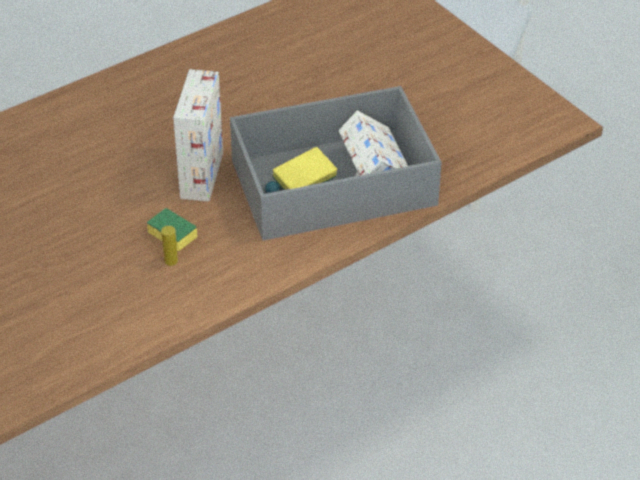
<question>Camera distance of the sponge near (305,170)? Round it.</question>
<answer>3.2 m</answer>
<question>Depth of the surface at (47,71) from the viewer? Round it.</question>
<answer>4.8 m</answer>
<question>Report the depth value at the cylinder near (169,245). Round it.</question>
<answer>3.0 m</answer>
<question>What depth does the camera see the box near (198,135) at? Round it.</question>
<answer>3.1 m</answer>
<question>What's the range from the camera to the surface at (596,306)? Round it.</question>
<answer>4.0 m</answer>
